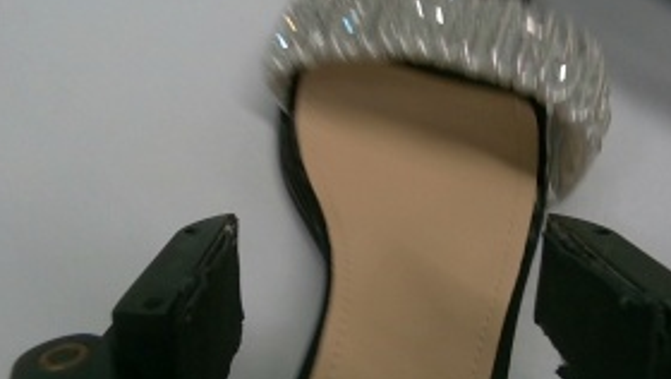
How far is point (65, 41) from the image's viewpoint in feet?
0.679

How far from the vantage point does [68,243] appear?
18.2cm

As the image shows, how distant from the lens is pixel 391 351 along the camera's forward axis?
5.46 inches

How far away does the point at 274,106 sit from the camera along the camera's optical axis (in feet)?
0.630

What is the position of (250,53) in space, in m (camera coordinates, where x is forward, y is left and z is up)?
(0.200, 0.032, 0.051)

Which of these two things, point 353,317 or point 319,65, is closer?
point 353,317

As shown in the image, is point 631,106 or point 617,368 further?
point 631,106

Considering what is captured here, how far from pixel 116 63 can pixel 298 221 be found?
95 millimetres

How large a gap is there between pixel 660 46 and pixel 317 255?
0.476 ft

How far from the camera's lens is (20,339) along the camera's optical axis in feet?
0.565

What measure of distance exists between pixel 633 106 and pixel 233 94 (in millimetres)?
143

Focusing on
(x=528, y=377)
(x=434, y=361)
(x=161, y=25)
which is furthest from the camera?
(x=161, y=25)

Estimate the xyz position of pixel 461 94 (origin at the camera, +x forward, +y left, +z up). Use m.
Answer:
(0.168, -0.040, 0.030)

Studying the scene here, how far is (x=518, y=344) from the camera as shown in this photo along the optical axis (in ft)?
0.527

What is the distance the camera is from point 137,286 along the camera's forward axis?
0.073 meters

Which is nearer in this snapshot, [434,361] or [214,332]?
[214,332]

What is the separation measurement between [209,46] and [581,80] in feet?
0.436

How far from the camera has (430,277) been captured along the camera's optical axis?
0.146 m

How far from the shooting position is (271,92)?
19.4cm

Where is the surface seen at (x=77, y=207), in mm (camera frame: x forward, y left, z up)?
(185, 91, -7)

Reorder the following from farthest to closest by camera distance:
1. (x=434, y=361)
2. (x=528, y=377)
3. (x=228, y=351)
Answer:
(x=528, y=377), (x=434, y=361), (x=228, y=351)

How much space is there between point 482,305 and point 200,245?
8.9cm

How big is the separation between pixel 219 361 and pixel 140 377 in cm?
1.7
